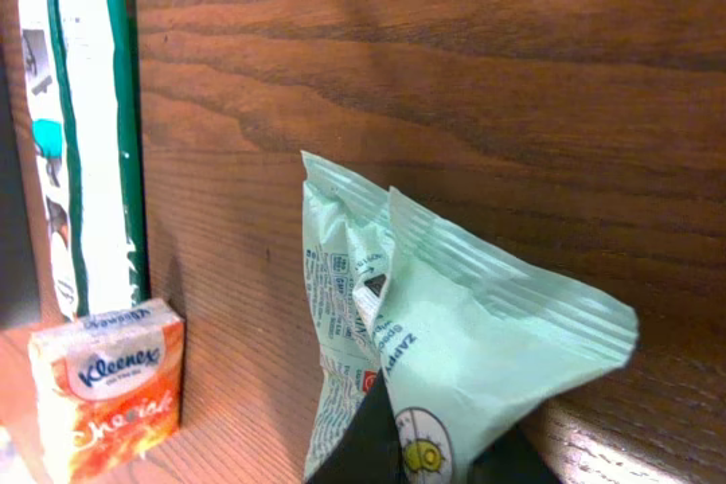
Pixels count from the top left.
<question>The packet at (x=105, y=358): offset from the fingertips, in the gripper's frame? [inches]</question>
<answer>5.2 inches left / 1.9 inches down / 2.7 inches forward</answer>
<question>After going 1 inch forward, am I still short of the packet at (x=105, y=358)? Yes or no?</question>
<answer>yes</answer>
